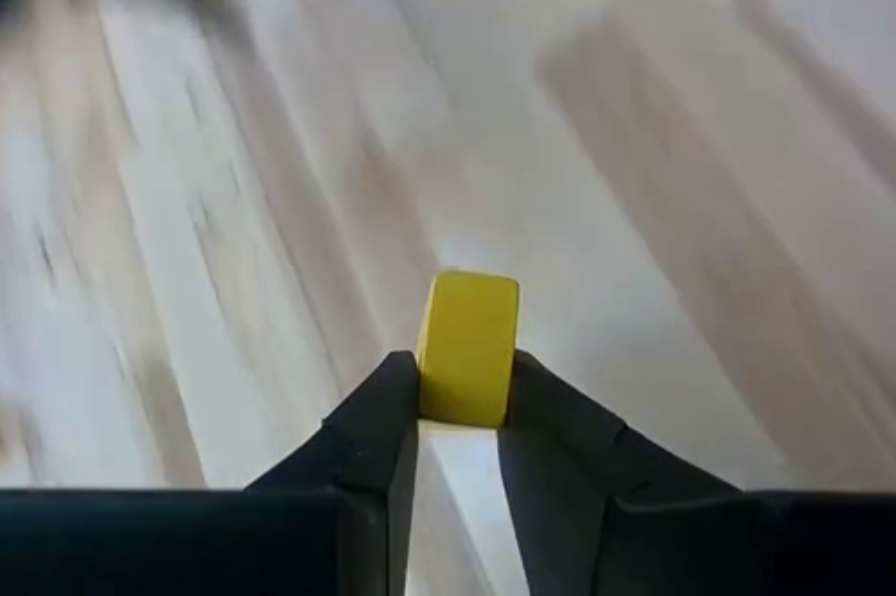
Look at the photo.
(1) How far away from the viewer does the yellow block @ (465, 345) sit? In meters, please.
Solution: 0.098 m.
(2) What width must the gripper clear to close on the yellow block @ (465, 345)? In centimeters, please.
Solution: 1.6 cm.
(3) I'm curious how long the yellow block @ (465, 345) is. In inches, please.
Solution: 1.0 in.
